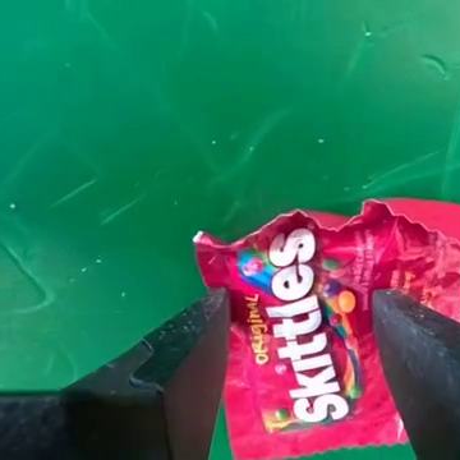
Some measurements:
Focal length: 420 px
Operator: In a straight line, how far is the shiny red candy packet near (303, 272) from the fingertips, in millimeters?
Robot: 15 millimeters.
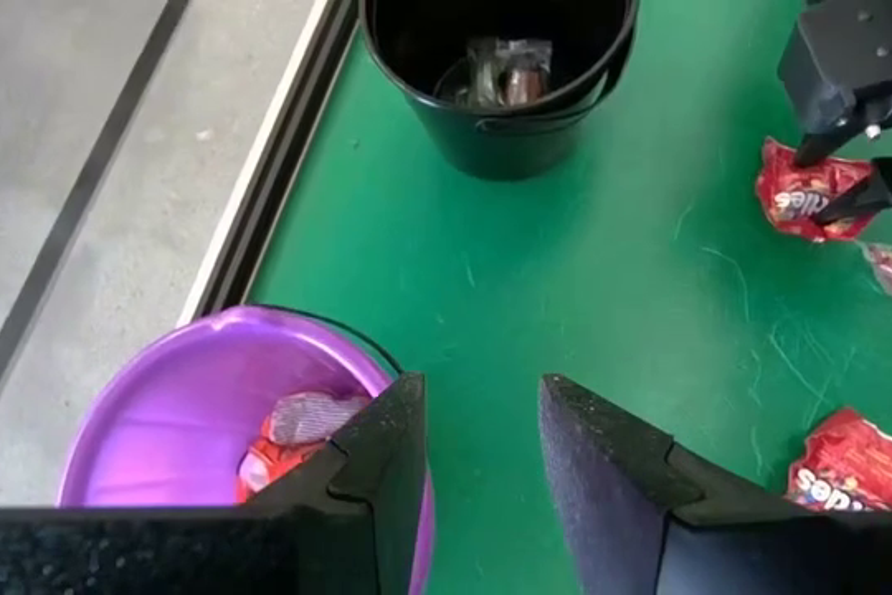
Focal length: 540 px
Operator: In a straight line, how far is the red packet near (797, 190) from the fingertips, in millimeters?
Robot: 313 millimeters.
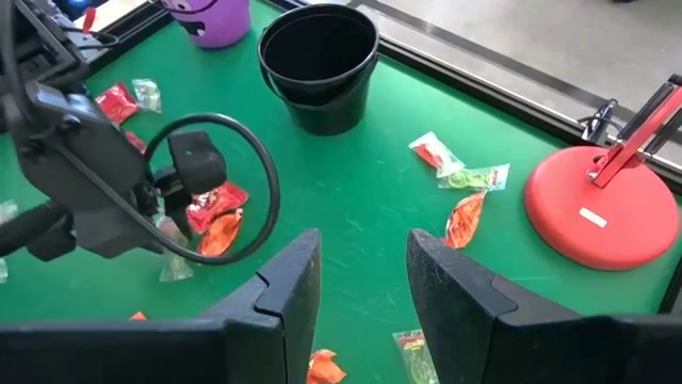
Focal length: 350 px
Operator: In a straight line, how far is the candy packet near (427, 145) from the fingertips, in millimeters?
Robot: 374 millimeters.
